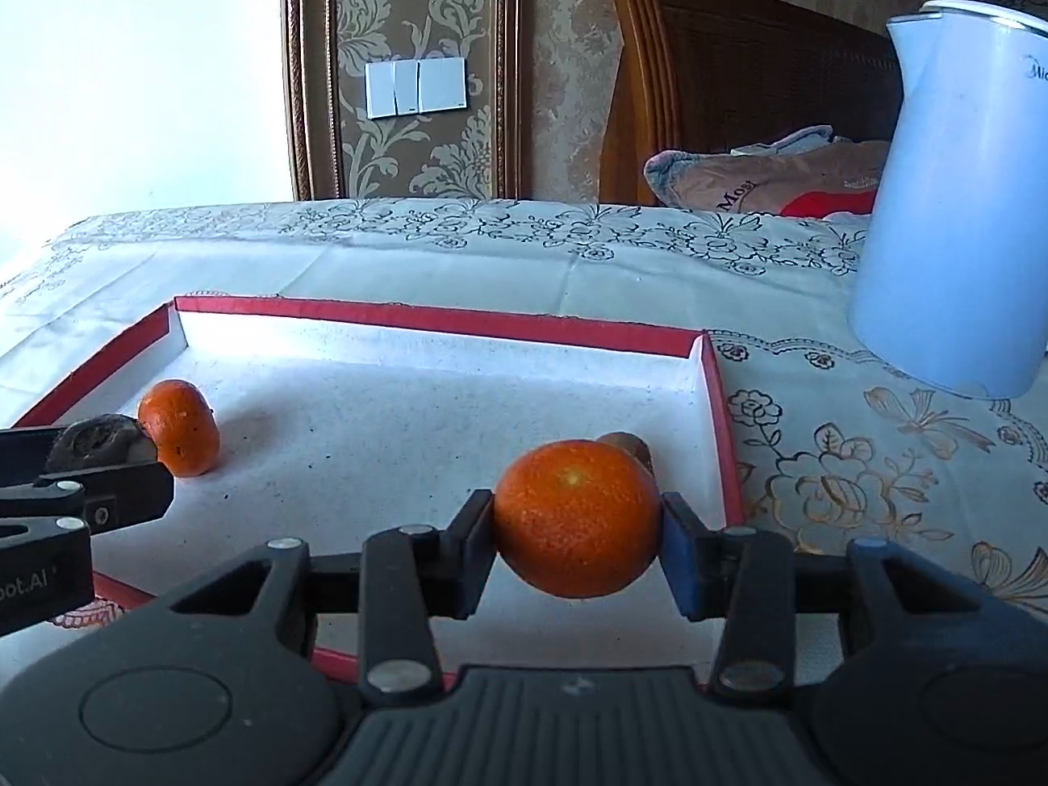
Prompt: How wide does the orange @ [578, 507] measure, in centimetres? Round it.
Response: 4 cm

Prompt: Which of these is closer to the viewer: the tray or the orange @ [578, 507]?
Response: the orange

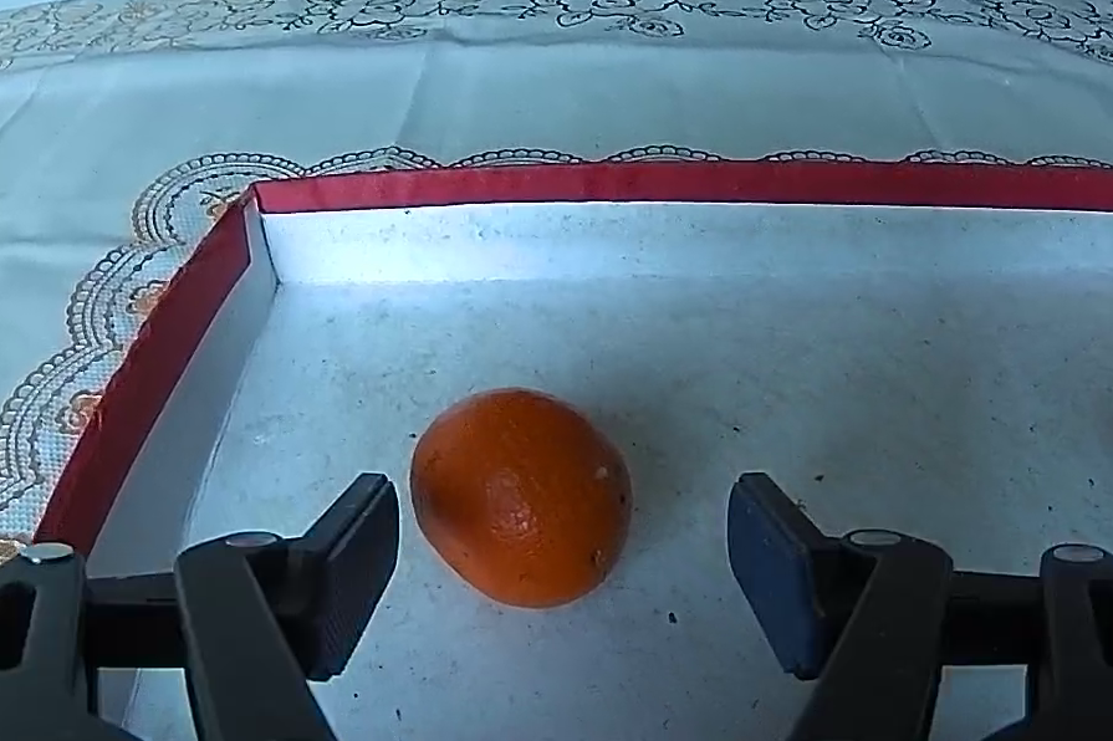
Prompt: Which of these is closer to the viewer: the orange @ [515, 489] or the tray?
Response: the orange

